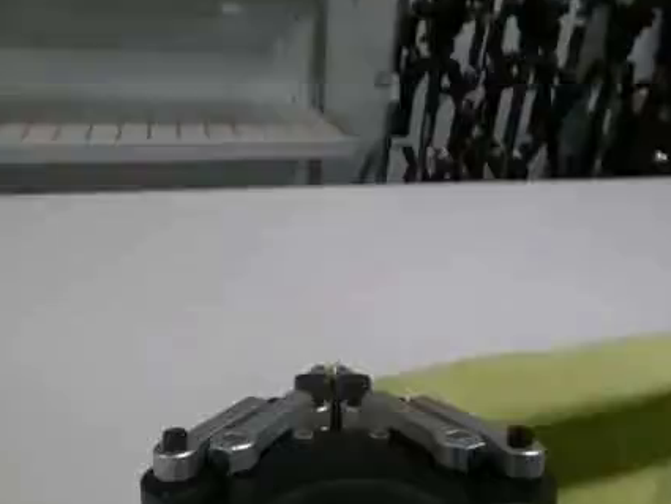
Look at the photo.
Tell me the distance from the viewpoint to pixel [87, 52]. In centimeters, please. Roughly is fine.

119

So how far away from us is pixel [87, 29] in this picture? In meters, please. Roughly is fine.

1.17

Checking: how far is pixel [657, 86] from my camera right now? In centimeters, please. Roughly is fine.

138

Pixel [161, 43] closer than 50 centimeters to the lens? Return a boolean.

false

